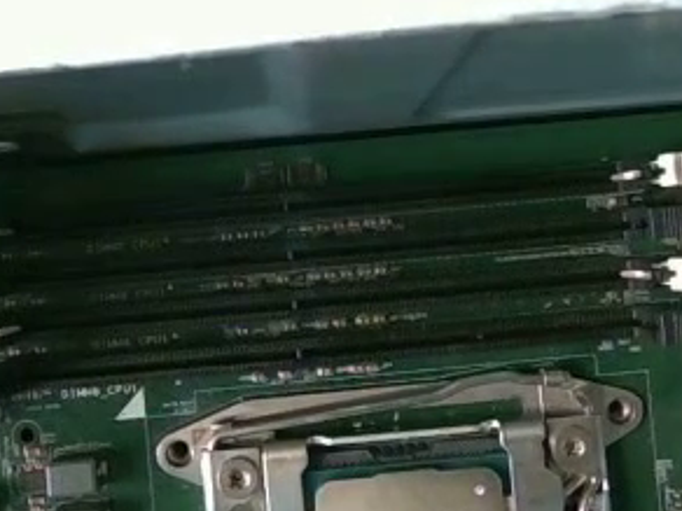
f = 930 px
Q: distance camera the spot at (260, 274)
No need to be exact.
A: 20 centimeters.
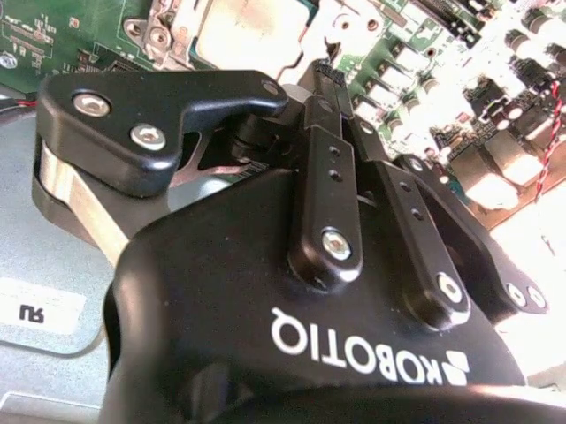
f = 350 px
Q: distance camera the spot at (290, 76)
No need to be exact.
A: 17 centimeters.
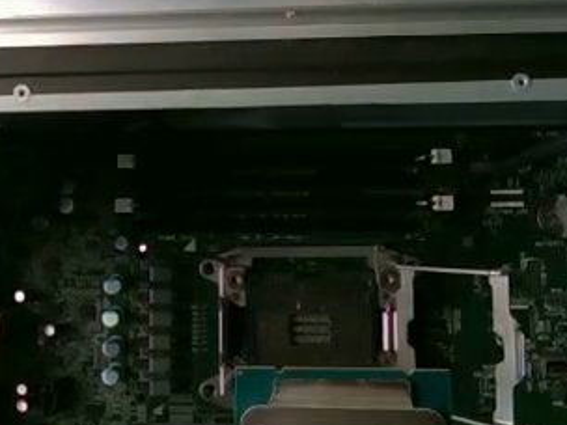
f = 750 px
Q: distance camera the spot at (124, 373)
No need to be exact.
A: 35 centimeters.
